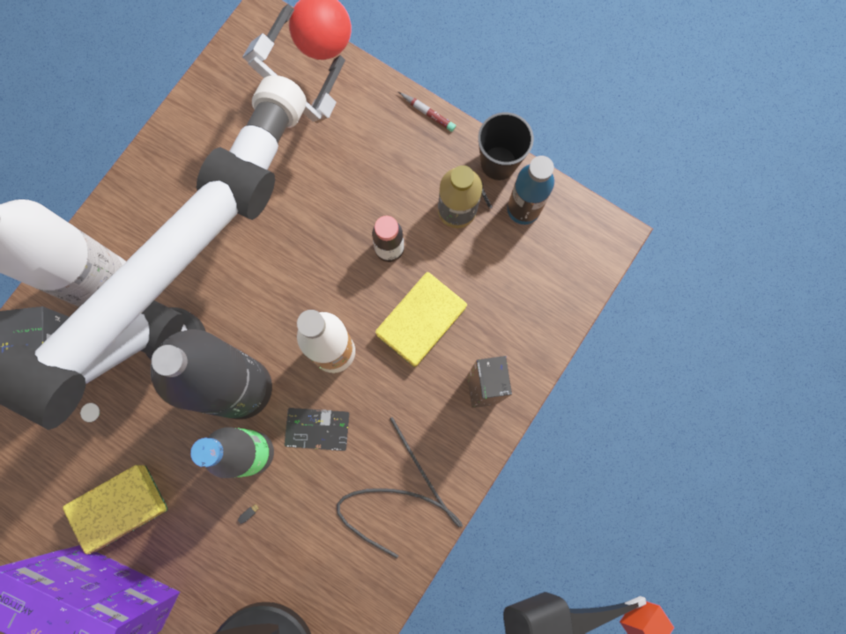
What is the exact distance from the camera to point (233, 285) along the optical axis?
1.06 m

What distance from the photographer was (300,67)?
1128 millimetres

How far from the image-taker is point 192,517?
3.302 ft

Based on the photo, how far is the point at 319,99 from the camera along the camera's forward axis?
0.98m

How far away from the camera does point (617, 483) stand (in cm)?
163.8

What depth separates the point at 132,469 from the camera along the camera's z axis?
98.2cm

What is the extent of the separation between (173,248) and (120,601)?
41.4cm

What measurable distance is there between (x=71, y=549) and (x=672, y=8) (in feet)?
5.77

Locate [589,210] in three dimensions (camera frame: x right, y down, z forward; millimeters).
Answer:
(244, -156, 1089)

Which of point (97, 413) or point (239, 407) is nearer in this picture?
point (239, 407)

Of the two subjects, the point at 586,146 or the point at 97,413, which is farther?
the point at 586,146

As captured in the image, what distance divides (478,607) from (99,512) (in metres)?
0.90

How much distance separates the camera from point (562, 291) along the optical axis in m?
1.07

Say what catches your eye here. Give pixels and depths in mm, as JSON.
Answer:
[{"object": "coin", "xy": [90, 412], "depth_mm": 1029}, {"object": "block", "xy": [647, 621], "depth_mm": 804}]

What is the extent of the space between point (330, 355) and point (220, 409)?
142mm

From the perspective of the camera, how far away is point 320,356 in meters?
0.90

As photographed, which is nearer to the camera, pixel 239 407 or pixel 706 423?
pixel 239 407

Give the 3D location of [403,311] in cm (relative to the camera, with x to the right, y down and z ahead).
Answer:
(-2.7, -0.8, 102.9)
